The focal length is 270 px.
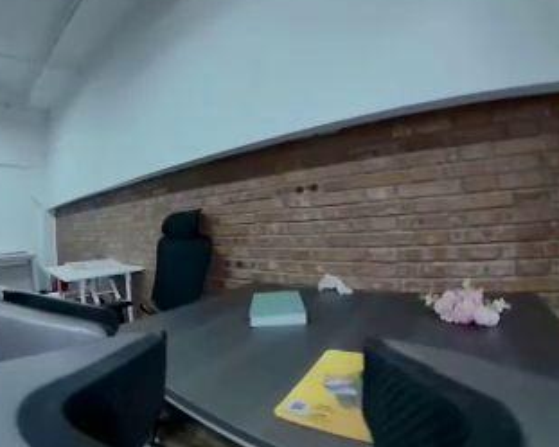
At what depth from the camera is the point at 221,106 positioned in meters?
1.278

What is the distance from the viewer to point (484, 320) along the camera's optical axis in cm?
59.8

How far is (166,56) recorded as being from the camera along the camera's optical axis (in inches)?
61.15

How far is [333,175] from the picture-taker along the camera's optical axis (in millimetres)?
1131

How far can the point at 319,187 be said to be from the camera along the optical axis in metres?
1.169

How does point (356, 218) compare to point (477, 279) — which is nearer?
point (477, 279)

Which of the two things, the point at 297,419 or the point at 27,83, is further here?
the point at 27,83

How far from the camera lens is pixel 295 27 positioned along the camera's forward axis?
1.034 metres

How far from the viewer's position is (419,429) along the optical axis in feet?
0.190

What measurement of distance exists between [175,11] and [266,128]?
1340 mm

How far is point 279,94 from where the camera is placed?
1.096 metres

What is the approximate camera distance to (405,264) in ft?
3.233

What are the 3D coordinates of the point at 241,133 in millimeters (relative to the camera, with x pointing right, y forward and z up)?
(-175, 1214, 420)

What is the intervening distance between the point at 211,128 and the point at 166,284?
35.92 inches

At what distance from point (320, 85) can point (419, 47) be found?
1.298 ft

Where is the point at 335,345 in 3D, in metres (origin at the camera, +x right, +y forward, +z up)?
(0.138, 0.638, -0.301)

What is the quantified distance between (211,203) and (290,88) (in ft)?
2.574

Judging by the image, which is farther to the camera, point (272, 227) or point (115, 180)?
point (115, 180)

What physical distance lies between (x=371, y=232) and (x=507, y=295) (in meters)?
0.544

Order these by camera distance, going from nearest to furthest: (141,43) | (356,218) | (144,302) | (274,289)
(356,218) < (274,289) < (144,302) < (141,43)

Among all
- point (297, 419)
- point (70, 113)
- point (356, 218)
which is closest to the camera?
point (297, 419)

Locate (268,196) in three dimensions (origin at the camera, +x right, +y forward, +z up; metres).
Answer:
(-0.052, 1.311, 0.131)

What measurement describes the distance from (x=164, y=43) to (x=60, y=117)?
8.918 feet
